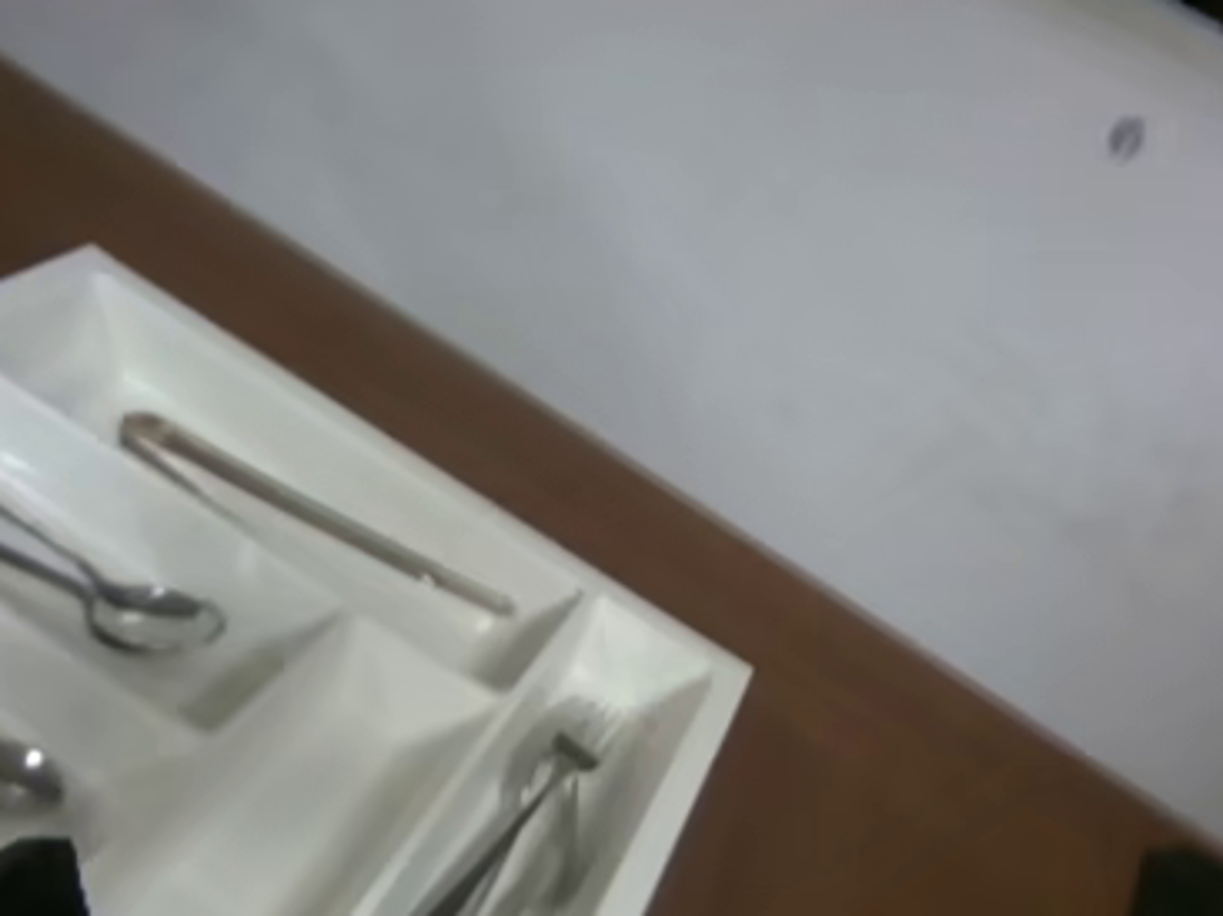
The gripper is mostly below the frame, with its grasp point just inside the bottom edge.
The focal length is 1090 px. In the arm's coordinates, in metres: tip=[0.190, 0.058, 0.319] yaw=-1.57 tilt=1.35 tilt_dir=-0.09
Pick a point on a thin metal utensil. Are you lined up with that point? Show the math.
Thin metal utensil: pixel (155, 620)
Going straight down, the gripper lands: below the image
Error right in the image ≈ -0.083 m
Error up in the image ≈ 0.293 m
Image right, in the arm's axes = (cos(yaw), sin(yaw)) = (cos(-1.57), sin(-1.57)) = (0.001, -1.000)
Image up, in the arm's axes = (-sin(yaw), cos(yaw)) = (1.000, 0.001)
Move = error right * image right + error up * image up = -0.083 * (0.001, -1.000) + 0.293 * (1.000, 0.001) = (0.293, 0.083) m
New position = tip + move = (0.190, 0.058) + (0.293, 0.083) = (0.483, 0.141) m
Distance to move = sqrt(0.293^2 + 0.083^2) = 0.305 m
Lined up (within 0.02 m)? 0.305 >= 0.02, so no
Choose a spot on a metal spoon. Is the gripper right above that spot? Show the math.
Metal spoon: pixel (15, 763)
Going straight down, the gripper lands: below the image
Error right in the image ≈ -0.110 m
Error up in the image ≈ 0.212 m
Image right, in the arm's axes = (cos(yaw), sin(yaw)) = (cos(-1.57), sin(-1.57)) = (0.001, -1.000)
Image up, in the arm's axes = (-sin(yaw), cos(yaw)) = (1.000, 0.001)
Move = error right * image right + error up * image up = -0.110 * (0.001, -1.000) + 0.212 * (1.000, 0.001) = (0.212, 0.110) m
New position = tip + move = (0.190, 0.058) + (0.212, 0.110) = (0.402, 0.168) m
Distance to move = sqrt(0.212^2 + 0.110^2) = 0.239 m
Lined up (within 0.02 m)? 0.239 >= 0.02, so no
